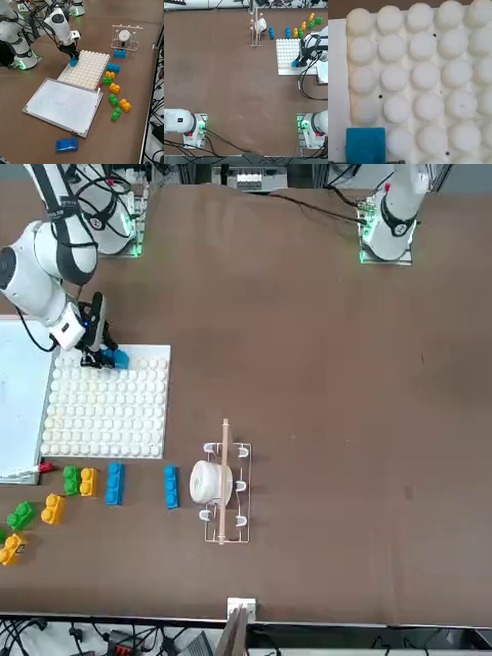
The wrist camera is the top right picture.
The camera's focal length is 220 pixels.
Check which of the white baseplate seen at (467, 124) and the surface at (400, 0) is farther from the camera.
the surface at (400, 0)

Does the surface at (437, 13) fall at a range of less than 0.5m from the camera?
yes

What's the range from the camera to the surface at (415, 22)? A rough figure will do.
23cm

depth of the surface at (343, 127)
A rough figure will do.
22cm

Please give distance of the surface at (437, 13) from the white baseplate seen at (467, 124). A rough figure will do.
12cm

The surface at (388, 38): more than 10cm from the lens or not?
yes

